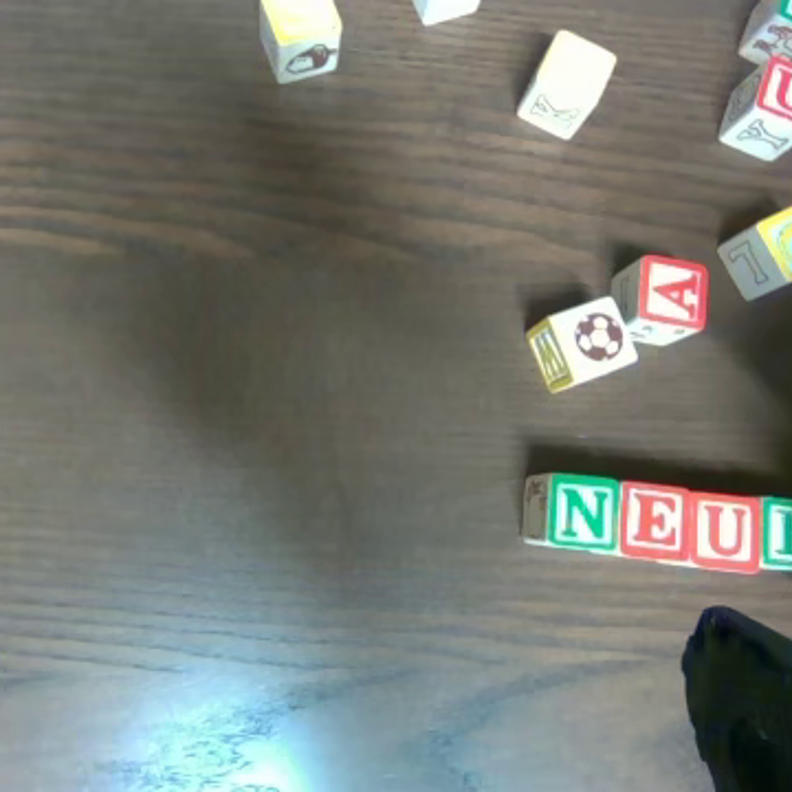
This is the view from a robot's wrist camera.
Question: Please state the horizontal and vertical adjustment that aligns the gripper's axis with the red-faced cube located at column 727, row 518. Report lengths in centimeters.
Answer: Right by 16.4cm and down by 10.1cm.

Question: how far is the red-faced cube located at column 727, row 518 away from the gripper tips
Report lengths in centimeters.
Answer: 25.6cm.

